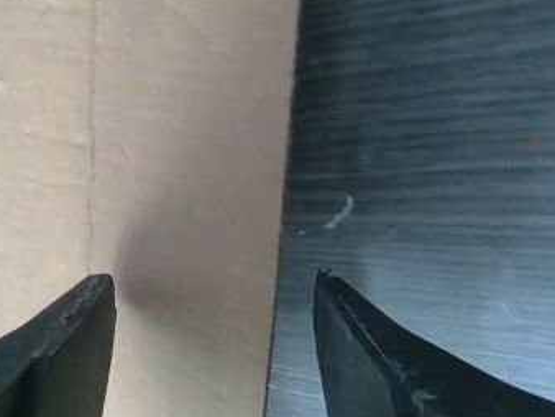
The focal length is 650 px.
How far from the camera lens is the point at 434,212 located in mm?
149

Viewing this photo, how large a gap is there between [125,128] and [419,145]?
0.068m

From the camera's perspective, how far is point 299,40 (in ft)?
0.471

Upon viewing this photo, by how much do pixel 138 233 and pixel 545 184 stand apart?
0.090 metres

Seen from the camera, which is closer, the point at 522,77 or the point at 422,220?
the point at 522,77

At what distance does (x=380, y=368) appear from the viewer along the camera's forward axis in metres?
0.090

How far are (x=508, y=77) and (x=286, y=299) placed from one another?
86 mm

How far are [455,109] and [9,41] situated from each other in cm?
11.4

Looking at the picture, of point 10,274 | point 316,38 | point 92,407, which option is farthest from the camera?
point 10,274

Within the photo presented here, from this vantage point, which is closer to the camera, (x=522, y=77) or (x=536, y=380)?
(x=522, y=77)

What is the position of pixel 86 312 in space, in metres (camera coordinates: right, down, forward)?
(-0.035, 0.019, 0.115)

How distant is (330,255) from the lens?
168mm

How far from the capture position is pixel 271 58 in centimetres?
13.4

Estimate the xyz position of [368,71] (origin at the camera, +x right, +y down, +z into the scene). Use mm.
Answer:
(19, -29, 140)

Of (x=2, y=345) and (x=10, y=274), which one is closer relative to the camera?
(x=2, y=345)

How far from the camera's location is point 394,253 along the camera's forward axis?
0.522 feet

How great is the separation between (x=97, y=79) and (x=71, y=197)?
3.2 centimetres

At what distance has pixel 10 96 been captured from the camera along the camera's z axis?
168 mm

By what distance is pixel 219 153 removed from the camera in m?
0.142

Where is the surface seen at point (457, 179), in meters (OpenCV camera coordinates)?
(0.038, -0.006, 0.143)

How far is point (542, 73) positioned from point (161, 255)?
0.090 meters

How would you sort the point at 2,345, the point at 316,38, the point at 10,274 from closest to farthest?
the point at 2,345, the point at 316,38, the point at 10,274

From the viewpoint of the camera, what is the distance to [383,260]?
0.530 feet
